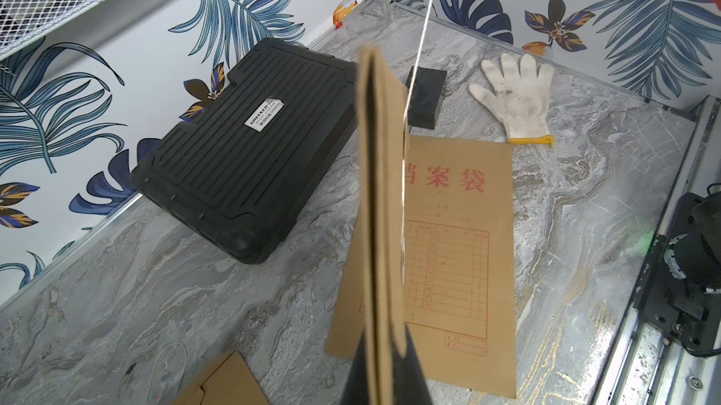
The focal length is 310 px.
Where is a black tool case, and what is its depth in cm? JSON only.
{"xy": [234, 177], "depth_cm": 46.5}
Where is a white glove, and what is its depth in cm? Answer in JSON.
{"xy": [519, 104], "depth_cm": 56.7}
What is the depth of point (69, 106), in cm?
46.3
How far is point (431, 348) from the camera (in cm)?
39.2
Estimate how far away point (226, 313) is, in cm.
44.1
